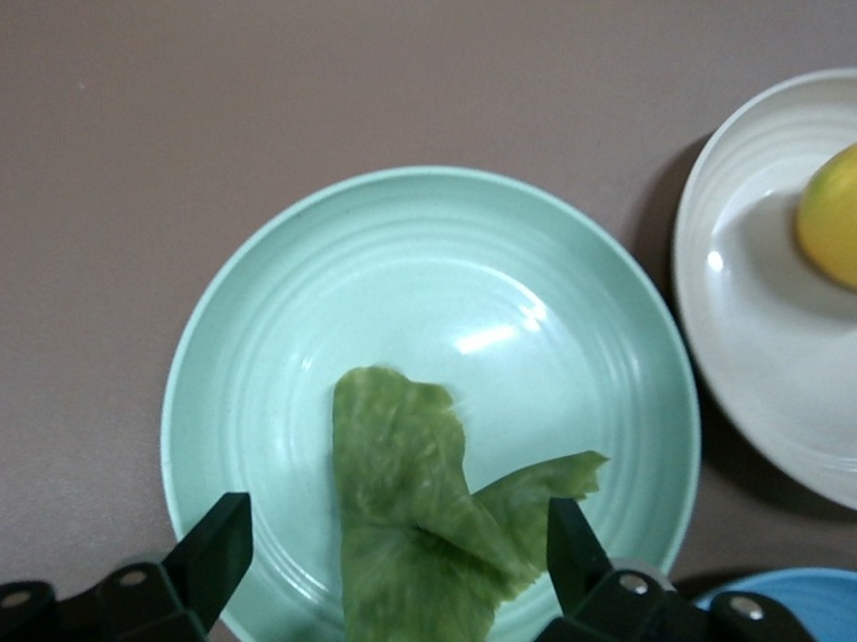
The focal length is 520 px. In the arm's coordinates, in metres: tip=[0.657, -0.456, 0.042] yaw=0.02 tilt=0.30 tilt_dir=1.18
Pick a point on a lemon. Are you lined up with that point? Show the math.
Lemon: pixel (828, 201)
Going straight down, the gripper lands at: (396, 510)
Error right in the picture ~ 0.179 m
Error up in the picture ~ 0.118 m
Picture right, in the arm's axes = (cos(yaw), sin(yaw)) = (cos(0.02), sin(0.02)) = (1.000, 0.020)
Picture up, in the arm's axes = (-sin(yaw), cos(yaw)) = (-0.020, 1.000)
Move = error right * picture right + error up * picture up = 0.179 * (1.000, 0.020) + 0.118 * (-0.020, 1.000) = (0.177, 0.122) m
Target = tip + move = (0.657, -0.456) + (0.177, 0.122) = (0.834, -0.334) m
Length of the move = sqrt(0.177**2 + 0.122**2) = 0.215 m
Lined up (within 0.02 m)? 0.215 >= 0.02, so no
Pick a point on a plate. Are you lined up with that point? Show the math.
Plate: pixel (769, 327)
Going straight down, the gripper lands at: (396, 510)
Error right in the picture ~ 0.172 m
Error up in the picture ~ 0.072 m
Picture right, in the arm's axes = (cos(yaw), sin(yaw)) = (cos(0.02), sin(0.02)) = (1.000, 0.020)
Picture up, in the arm's axes = (-sin(yaw), cos(yaw)) = (-0.020, 1.000)
Move = error right * picture right + error up * picture up = 0.172 * (1.000, 0.020) + 0.072 * (-0.020, 1.000) = (0.171, 0.075) m
Target = tip + move = (0.657, -0.456) + (0.171, 0.075) = (0.828, -0.381) m
Length of the move = sqrt(0.171**2 + 0.075**2) = 0.187 m
Lined up (within 0.02 m)? 0.187 >= 0.02, so no
